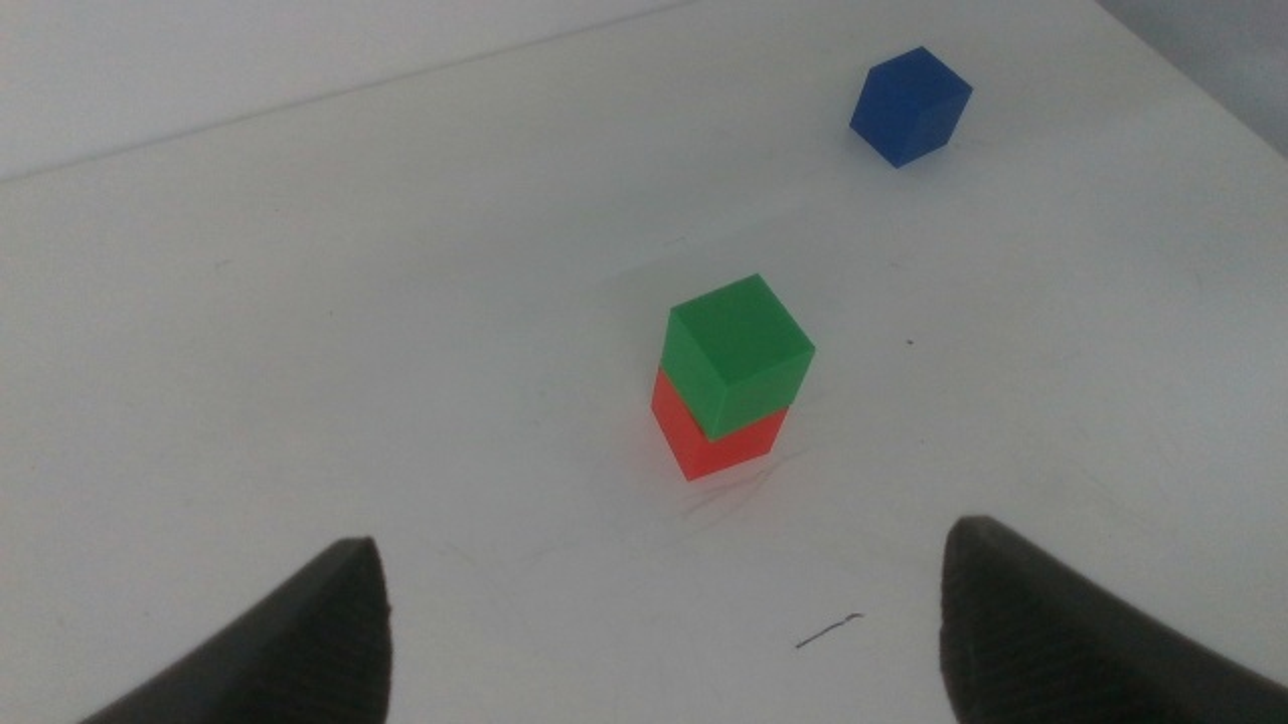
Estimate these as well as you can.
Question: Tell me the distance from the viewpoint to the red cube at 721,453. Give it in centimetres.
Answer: Roughly 47.5 cm.

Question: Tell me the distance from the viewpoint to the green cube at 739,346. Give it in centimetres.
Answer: Roughly 40.7 cm.

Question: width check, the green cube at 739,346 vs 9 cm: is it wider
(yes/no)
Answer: No.

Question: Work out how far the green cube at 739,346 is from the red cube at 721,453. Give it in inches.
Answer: Roughly 3.4 in.

